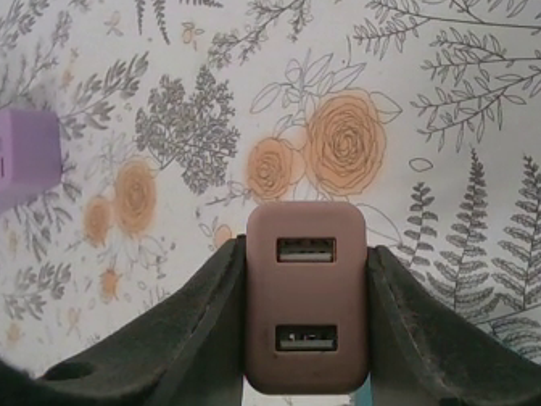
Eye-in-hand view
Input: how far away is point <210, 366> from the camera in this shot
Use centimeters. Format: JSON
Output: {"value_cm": 10.3}
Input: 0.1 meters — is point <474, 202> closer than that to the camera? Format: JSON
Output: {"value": false}
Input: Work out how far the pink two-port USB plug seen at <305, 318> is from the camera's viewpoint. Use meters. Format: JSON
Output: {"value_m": 0.130}
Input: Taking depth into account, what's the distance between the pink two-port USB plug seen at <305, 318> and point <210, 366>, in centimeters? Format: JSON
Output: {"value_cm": 3.2}
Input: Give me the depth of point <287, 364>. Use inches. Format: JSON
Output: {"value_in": 5.1}
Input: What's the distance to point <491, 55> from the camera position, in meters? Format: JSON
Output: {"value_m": 0.193}
